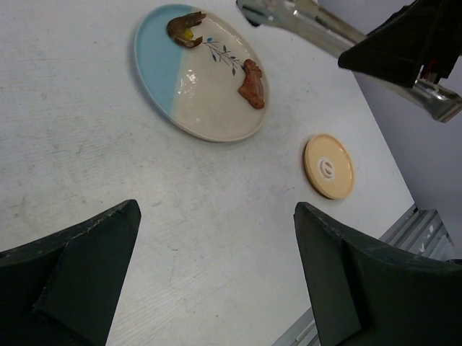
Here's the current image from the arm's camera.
Comparing the blue-and-cream plate seen at column 193, row 84 with the tan lid, the object farther away from the gripper's fingertips is the tan lid.
Looking at the gripper, you'd find the shrimp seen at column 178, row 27 off to the left in this shot.
the on-screen vertical direction for getting the blue-and-cream plate seen at column 193, row 84 to the shrimp is up
